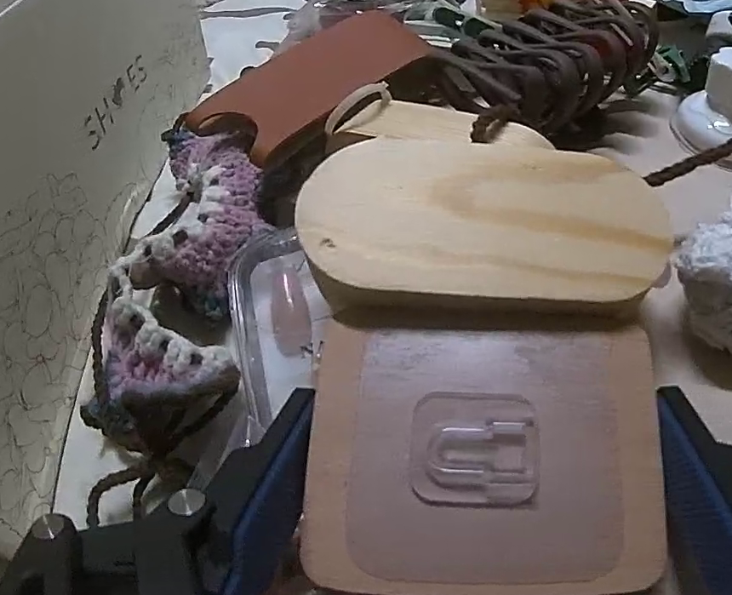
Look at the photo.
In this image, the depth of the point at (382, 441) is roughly 102 mm.
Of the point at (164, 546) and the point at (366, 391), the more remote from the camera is the point at (366, 391).
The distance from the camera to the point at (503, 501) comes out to 93 mm.
